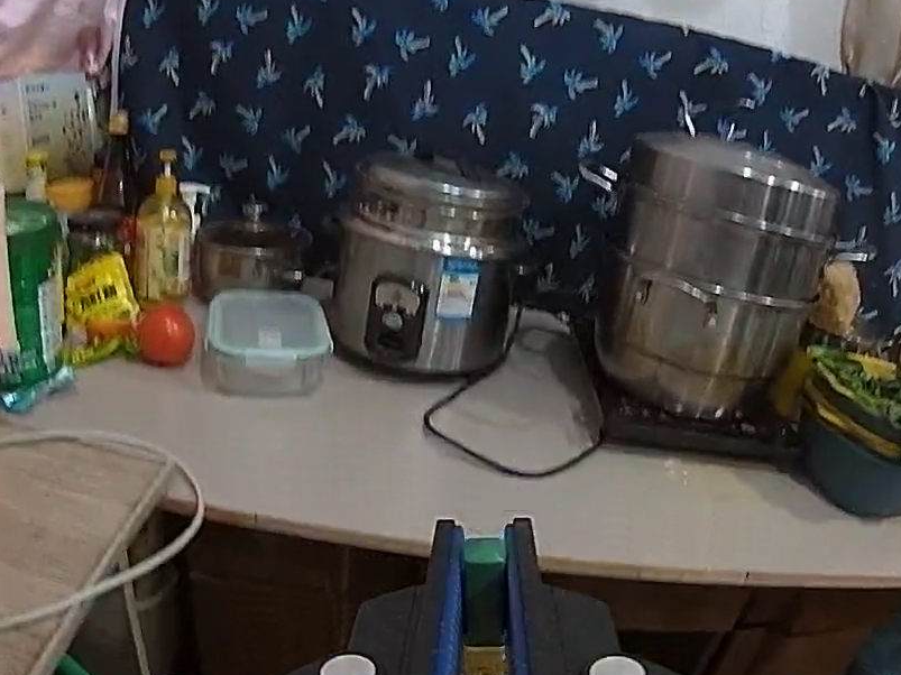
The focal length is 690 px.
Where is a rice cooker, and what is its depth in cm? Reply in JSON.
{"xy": [429, 294], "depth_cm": 82.8}
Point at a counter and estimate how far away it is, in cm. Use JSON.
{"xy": [370, 462], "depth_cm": 70.1}
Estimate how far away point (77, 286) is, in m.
0.803
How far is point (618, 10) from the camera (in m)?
1.064
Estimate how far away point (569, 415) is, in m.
0.883
